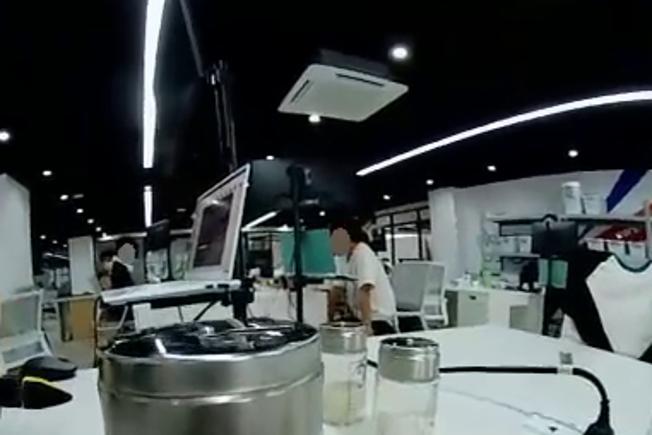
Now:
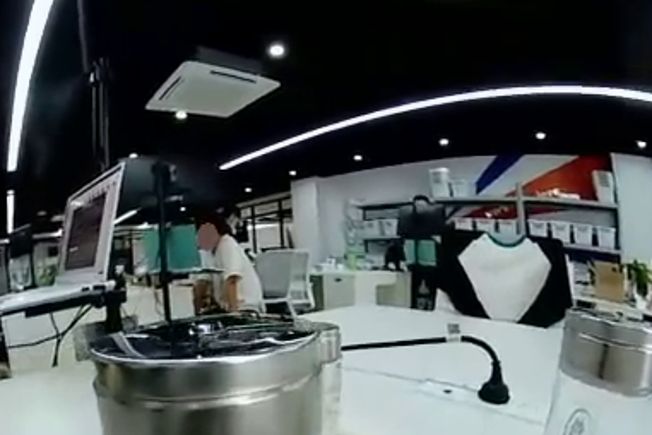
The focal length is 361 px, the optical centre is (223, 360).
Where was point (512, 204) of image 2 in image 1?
[641, 225]
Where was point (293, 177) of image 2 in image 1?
[430, 186]
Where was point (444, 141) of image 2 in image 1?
[573, 152]
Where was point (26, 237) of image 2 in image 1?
[164, 232]
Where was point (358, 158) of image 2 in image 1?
[491, 168]
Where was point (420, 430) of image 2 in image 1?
out of view
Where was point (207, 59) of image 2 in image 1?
[332, 61]
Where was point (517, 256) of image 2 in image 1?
[642, 282]
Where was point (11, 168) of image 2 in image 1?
[147, 165]
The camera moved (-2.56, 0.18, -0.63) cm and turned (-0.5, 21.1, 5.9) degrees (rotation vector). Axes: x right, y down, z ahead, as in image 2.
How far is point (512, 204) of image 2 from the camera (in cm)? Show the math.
Same point in image 1: (641, 225)
Lens distortion: too large to triangulate
Estimated depth: about 324.4 cm
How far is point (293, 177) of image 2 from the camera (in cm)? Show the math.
Same point in image 1: (430, 186)
Lens distortion: too large to triangulate
Estimated depth: about 547.4 cm
